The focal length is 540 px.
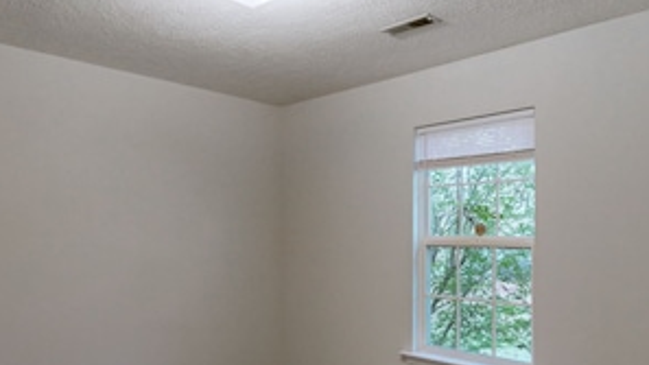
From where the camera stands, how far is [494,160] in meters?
3.10

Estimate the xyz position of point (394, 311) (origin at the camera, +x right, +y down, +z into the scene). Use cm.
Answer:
(44, 84, 342)

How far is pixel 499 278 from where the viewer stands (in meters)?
3.06

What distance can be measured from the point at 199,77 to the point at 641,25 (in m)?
2.43

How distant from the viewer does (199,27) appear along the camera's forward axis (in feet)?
8.90

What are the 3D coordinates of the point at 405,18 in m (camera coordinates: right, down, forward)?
(0.37, -0.75, 2.62)

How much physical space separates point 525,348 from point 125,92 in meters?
2.76

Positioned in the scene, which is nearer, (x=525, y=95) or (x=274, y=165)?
(x=525, y=95)

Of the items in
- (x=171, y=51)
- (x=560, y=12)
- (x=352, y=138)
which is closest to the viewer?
(x=560, y=12)

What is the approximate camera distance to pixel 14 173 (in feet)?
9.37

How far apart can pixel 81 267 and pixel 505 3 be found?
2.60 metres

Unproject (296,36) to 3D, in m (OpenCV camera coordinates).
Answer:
(-0.15, -0.72, 2.82)

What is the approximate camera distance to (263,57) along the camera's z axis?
10.4 ft

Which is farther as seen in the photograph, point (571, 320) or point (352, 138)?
point (352, 138)

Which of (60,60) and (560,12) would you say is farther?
(60,60)

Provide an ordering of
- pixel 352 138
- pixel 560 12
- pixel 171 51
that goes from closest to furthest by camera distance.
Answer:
pixel 560 12
pixel 171 51
pixel 352 138

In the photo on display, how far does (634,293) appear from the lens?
247 cm

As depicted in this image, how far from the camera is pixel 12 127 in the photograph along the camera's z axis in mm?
2872

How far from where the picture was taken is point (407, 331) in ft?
11.0

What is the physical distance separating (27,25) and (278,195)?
2.09 metres

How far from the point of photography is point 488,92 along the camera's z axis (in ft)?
10.1

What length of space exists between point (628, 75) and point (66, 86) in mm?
2897

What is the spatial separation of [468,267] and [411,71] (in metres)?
1.24
